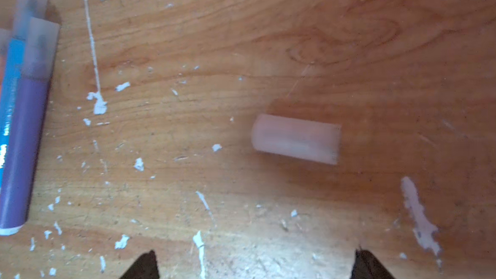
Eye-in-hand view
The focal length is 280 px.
the cap length estimate (metres): 0.037
the cap grasp width (metres): 0.015
the table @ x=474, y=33–the cap @ x=296, y=139 distance (metres): 0.076
